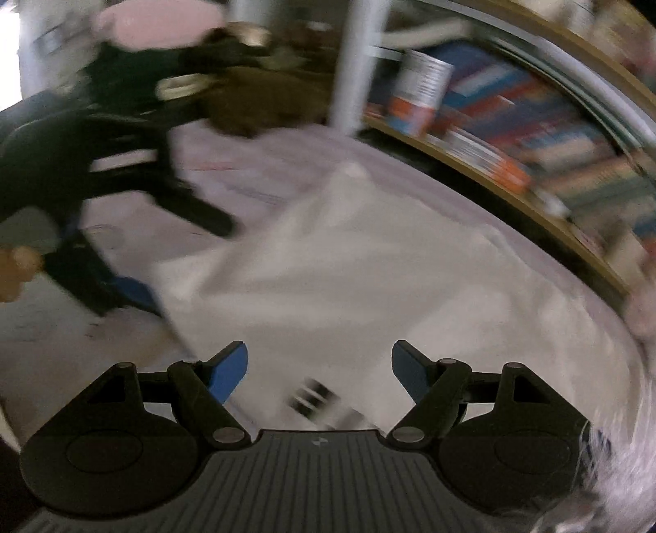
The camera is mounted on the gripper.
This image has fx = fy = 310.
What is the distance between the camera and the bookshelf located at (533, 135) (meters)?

0.37 m

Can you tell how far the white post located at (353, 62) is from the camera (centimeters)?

42 cm

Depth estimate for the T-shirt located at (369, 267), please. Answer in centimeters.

31 cm

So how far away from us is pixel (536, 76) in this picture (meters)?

0.32 m

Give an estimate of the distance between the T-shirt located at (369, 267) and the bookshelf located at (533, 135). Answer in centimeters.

37 cm

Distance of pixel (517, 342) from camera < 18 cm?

no

